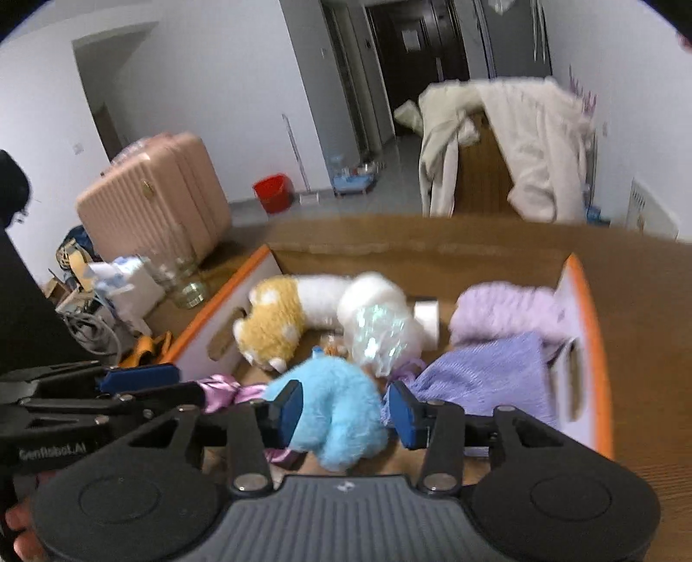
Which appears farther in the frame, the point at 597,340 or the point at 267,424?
the point at 597,340

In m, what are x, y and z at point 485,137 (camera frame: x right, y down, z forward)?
(0.403, -0.511, 0.777)

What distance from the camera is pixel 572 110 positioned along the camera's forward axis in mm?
579

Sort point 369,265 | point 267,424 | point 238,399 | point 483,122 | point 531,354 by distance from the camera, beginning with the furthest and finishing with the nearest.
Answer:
point 483,122, point 369,265, point 238,399, point 531,354, point 267,424

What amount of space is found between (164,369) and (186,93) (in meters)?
3.408

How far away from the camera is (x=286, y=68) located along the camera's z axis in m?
2.006

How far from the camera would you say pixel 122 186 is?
42.3cm

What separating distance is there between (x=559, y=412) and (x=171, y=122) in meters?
3.796

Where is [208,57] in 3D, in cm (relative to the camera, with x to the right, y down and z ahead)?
(-126.3, -231.8, 202.5)

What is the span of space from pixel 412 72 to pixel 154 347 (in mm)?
4620

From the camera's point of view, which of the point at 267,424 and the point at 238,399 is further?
the point at 238,399

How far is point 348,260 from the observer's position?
339 millimetres

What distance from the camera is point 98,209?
457 mm

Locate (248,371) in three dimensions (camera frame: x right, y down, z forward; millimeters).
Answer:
(-101, 61, 318)

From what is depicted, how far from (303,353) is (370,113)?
396.9cm

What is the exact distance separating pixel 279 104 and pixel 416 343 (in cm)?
275.2

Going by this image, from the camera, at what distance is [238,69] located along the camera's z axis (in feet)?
6.824

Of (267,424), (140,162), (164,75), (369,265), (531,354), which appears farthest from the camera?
(164,75)

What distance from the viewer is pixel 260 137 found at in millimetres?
2518

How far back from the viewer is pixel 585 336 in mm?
182

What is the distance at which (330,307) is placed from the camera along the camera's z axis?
1.014 feet

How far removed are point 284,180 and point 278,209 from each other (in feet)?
0.893
